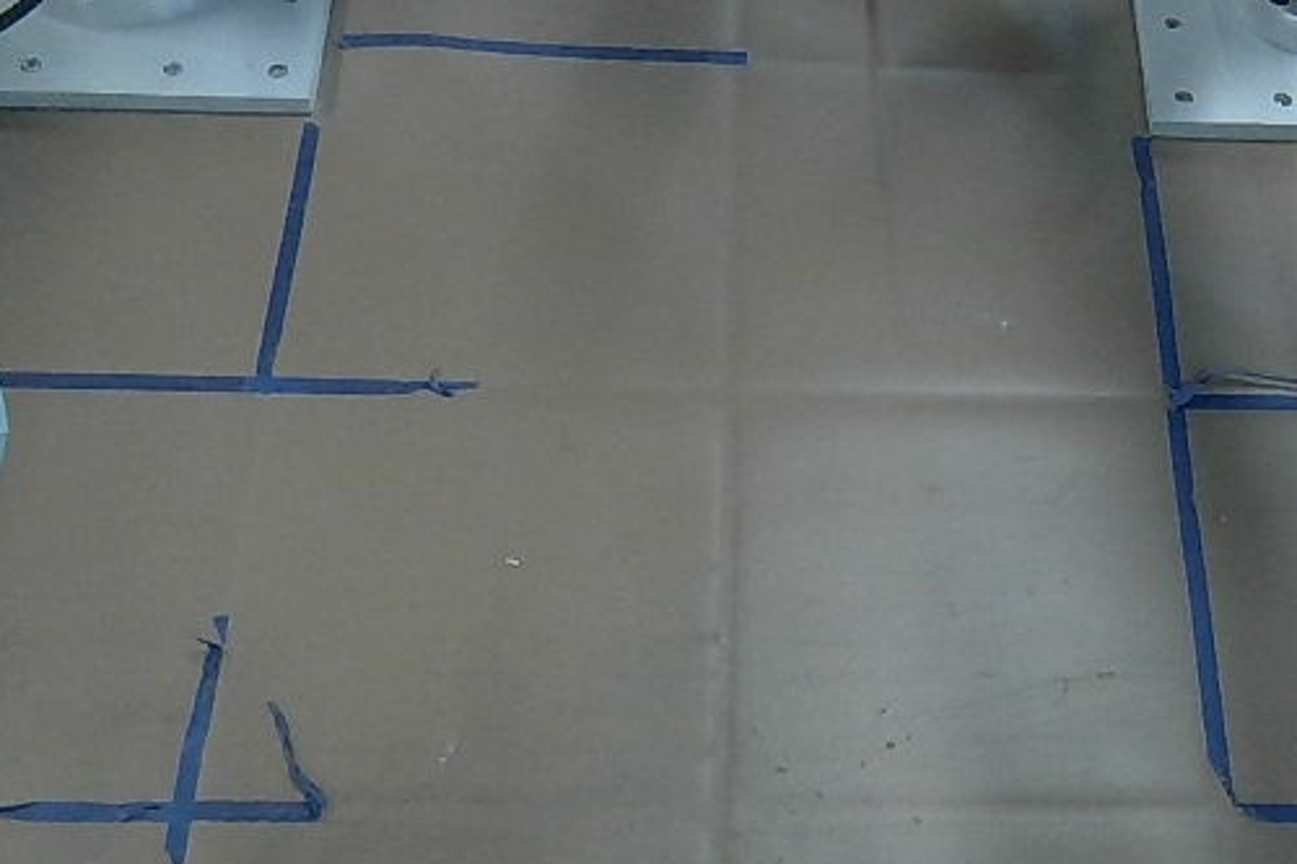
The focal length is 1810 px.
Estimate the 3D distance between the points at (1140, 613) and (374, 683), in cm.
38.1
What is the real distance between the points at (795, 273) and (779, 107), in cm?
12.8
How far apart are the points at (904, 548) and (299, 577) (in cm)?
30.5
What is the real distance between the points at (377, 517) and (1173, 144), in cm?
51.3
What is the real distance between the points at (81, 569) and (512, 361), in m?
0.24
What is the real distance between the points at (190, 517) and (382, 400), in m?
0.11
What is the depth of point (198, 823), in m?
0.84
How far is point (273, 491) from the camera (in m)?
0.93
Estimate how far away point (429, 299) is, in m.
1.00
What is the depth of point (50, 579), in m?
0.90
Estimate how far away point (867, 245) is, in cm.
103.0
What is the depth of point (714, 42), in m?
1.10
